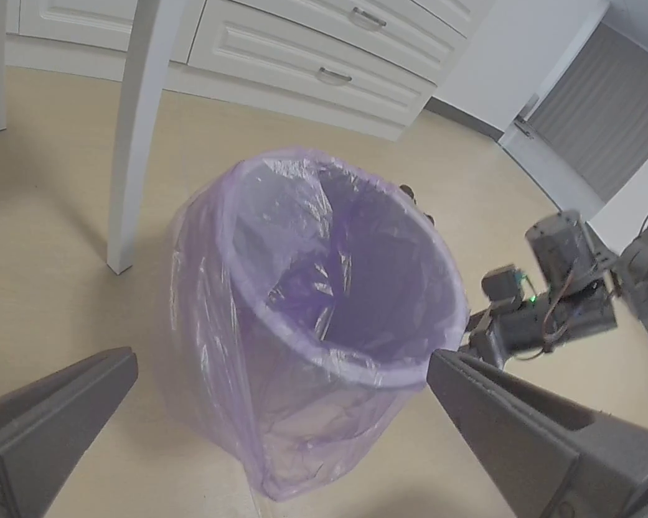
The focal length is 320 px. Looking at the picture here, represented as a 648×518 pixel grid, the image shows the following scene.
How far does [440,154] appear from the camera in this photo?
4.387 feet

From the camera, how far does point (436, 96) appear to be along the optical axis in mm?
1750

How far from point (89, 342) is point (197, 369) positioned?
0.218m

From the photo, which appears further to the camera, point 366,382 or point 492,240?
point 492,240

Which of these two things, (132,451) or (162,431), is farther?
(162,431)

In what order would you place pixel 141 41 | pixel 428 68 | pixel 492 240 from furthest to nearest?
pixel 492 240 → pixel 428 68 → pixel 141 41

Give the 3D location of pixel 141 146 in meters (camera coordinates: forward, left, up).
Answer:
(0.244, 0.161, 0.096)

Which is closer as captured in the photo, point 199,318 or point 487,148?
point 199,318

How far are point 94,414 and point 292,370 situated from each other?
4.84 inches

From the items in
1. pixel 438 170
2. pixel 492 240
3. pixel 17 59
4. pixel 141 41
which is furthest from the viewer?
pixel 438 170

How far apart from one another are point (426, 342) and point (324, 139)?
0.761m

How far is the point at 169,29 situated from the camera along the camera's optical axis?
0.572 feet

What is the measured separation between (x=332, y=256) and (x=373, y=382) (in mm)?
181

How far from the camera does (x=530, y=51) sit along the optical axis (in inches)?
66.82

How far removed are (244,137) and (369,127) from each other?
0.507 meters

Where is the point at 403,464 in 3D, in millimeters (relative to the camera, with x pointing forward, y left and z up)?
(423, -115, -290)

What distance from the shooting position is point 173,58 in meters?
0.600

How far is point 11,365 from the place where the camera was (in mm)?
246

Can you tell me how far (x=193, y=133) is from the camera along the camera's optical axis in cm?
62.5

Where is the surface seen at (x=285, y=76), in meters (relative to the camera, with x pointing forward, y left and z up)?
(0.757, 0.094, 0.478)

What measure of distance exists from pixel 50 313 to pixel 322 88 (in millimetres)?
833

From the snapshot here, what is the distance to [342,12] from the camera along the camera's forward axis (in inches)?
25.41

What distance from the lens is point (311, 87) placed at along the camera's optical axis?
2.685 feet
